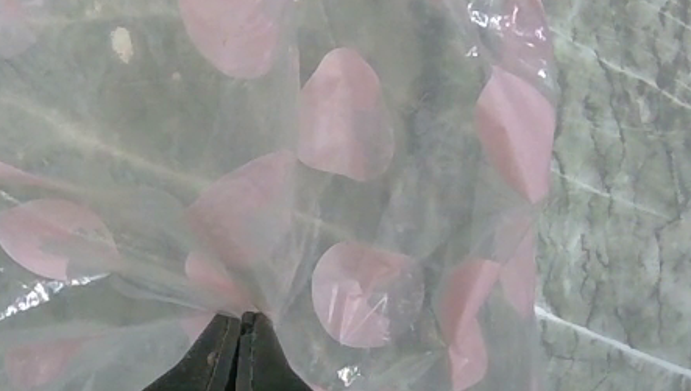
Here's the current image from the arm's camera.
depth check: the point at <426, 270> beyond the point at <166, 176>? yes
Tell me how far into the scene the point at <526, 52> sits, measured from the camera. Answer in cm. 19.8 cm
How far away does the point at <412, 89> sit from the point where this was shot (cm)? 19.1 cm
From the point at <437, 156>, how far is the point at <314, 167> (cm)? 3.6 cm
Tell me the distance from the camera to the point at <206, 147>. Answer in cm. 17.6 cm
